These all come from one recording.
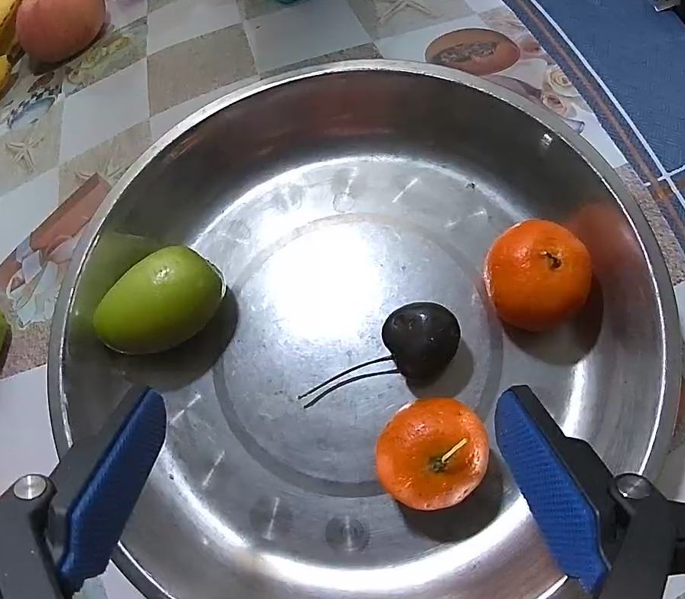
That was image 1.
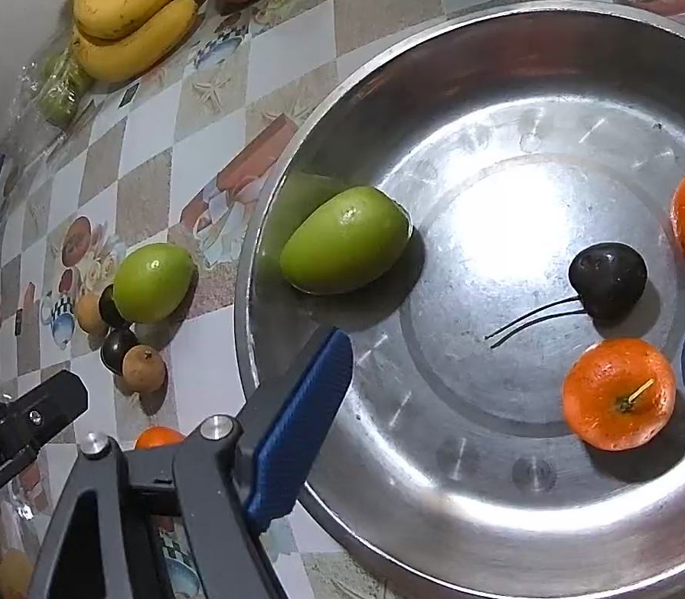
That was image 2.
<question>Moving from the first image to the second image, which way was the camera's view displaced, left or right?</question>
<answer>Left.</answer>
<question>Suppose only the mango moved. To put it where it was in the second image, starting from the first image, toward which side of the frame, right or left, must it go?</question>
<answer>Right.</answer>
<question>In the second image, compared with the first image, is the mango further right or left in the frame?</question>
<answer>Right.</answer>
